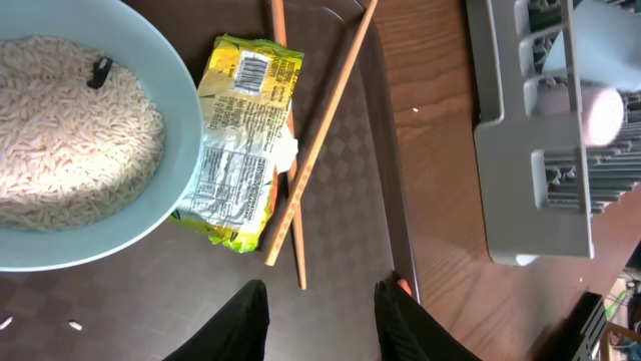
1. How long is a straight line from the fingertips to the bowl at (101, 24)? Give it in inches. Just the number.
6
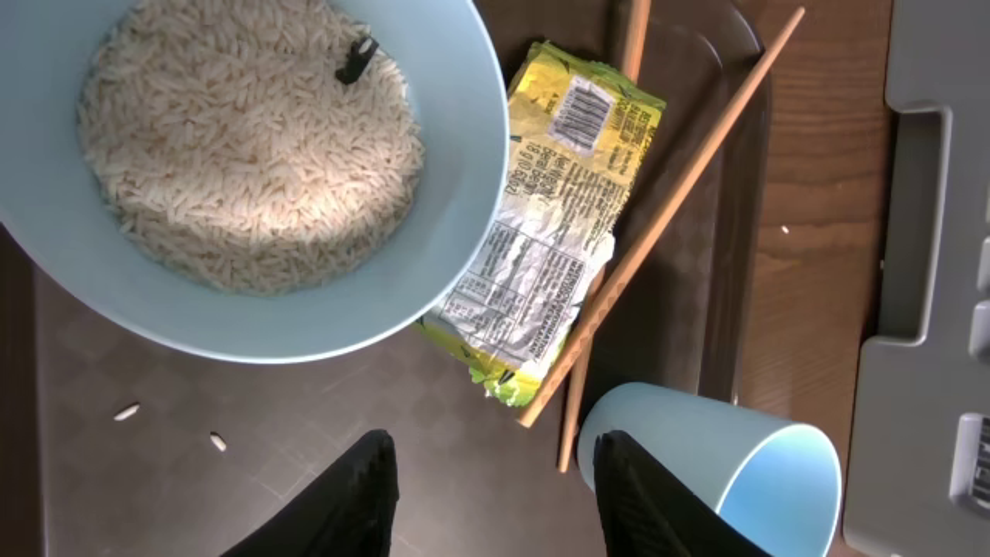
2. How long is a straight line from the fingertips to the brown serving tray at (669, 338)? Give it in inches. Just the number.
7
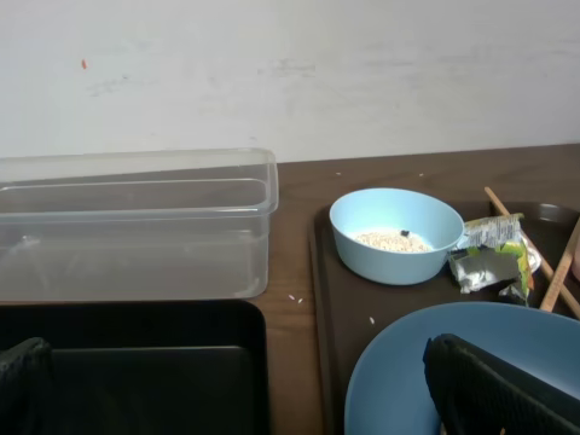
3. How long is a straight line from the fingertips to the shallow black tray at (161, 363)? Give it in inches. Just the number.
9
